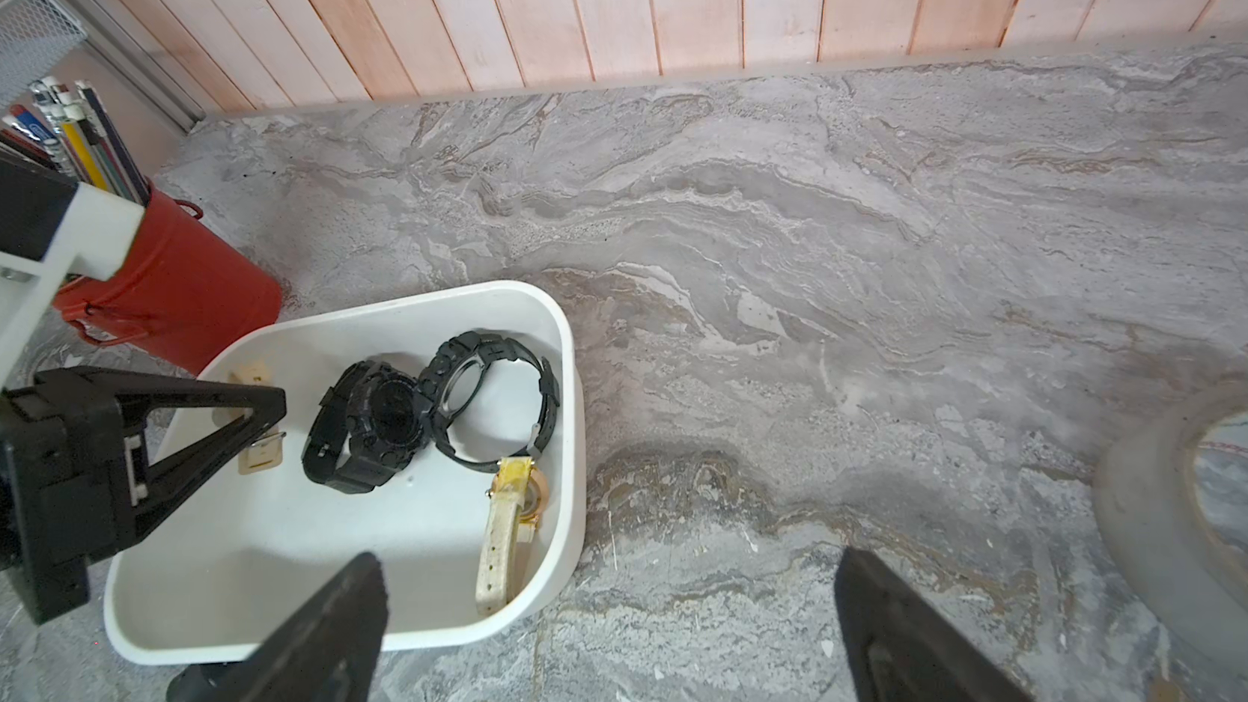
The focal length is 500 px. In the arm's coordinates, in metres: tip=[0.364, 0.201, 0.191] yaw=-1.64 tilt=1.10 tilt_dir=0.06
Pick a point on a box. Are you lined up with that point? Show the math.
Box: at (568, 474)
Spot straight below the gripper: (713, 643)
Offset right in the picture ≈ -0.052 m
Offset up in the picture ≈ 0.057 m
Picture right, in the arm's axes = (cos(yaw), sin(yaw)) = (cos(-1.64), sin(-1.64)) = (-0.069, -0.998)
Picture up, in the arm's axes = (-sin(yaw), cos(yaw)) = (0.998, -0.069)
Move = offset right · picture right + offset up · picture up = -0.052 · (-0.069, -0.998) + 0.057 · (0.998, -0.069) = (0.060, 0.048) m
Goal = tip + move = (0.364, 0.201) + (0.060, 0.048) = (0.424, 0.249) m
Distance to move = √(0.060² + 0.048²) = 0.077 m
Lined up (within 0.02 m)? 0.077 ≥ 0.02, so no
